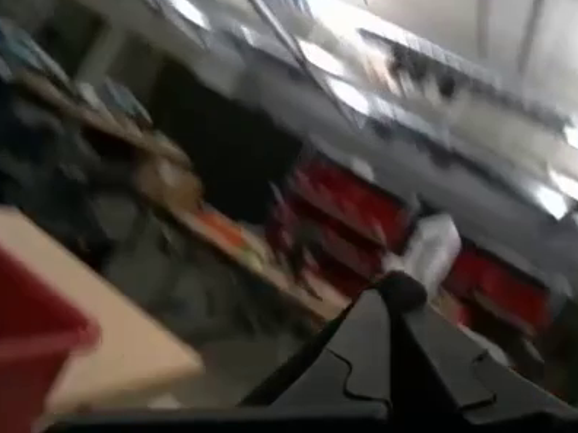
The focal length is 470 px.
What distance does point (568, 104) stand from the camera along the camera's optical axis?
2.640m

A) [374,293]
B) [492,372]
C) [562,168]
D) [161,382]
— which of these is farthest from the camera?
[562,168]

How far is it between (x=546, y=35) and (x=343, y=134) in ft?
5.700

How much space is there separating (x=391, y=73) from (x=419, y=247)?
1786 millimetres

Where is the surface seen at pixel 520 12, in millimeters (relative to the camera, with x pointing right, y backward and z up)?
(1248, -2426, 1109)

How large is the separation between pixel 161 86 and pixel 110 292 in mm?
3040

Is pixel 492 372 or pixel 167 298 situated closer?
pixel 492 372

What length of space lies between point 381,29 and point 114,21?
2360mm

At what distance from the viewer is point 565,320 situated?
3.270m

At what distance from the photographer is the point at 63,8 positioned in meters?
4.271

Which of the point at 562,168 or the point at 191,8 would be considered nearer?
the point at 562,168

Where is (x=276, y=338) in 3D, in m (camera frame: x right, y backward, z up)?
(-0.090, -3.929, -1.016)

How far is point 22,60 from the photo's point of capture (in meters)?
3.223

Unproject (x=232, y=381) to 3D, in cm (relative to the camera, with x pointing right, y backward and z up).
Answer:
(-34.8, -306.1, -105.6)

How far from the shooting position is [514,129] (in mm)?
3329

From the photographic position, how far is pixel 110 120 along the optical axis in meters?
3.136

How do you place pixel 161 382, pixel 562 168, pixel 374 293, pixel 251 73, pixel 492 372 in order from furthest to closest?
pixel 251 73, pixel 562 168, pixel 161 382, pixel 374 293, pixel 492 372

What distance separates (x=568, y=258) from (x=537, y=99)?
1.375m

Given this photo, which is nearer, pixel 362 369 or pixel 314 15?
pixel 362 369

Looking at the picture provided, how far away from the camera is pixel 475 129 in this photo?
340.2 centimetres

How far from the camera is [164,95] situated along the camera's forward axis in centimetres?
397.5

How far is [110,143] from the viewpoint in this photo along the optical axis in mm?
3331

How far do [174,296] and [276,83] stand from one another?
1.915 meters
